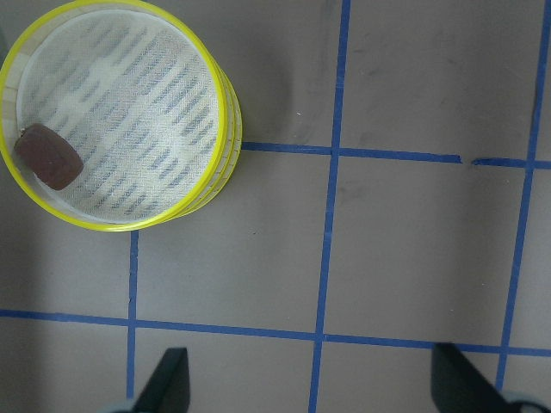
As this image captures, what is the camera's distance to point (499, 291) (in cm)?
49.5

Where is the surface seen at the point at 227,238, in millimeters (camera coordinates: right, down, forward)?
(-67, 44, 499)

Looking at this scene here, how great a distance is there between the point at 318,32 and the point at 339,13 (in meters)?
0.03

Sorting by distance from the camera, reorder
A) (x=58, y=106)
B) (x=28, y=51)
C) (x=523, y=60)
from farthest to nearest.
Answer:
(x=523, y=60)
(x=58, y=106)
(x=28, y=51)

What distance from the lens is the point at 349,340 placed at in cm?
50.8

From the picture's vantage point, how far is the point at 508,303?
49.6 cm

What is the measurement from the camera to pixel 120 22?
1.263 feet

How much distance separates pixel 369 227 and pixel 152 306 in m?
0.29

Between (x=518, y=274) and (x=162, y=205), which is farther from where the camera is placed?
(x=518, y=274)

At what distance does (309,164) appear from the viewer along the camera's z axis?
0.49 meters

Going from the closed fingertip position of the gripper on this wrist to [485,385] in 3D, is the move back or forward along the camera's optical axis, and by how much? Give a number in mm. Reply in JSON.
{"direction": "back", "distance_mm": 47}

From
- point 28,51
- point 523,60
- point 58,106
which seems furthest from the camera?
point 523,60

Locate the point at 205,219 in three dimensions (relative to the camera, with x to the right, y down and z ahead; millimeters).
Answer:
(-94, 20, 498)

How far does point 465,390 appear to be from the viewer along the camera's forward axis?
0.385 feet

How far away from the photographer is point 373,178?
1.590ft

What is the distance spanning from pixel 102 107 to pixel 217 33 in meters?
0.16

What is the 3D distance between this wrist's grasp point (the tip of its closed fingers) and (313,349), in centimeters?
37.6

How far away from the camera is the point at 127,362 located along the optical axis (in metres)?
0.52

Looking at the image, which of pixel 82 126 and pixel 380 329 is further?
pixel 380 329

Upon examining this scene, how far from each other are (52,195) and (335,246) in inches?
12.58

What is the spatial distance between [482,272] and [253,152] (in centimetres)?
32.0

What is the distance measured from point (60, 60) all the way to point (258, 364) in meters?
0.42

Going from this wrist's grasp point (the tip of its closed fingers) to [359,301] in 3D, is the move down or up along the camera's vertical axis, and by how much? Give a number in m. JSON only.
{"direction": "down", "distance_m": 0.063}

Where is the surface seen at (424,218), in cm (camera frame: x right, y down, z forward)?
(17.7, 1.9, 48.8)

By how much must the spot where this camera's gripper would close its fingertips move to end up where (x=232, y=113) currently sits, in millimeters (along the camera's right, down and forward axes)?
(-59, -151, 238)

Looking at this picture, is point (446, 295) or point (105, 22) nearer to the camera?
point (105, 22)

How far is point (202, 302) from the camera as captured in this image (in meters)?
0.51
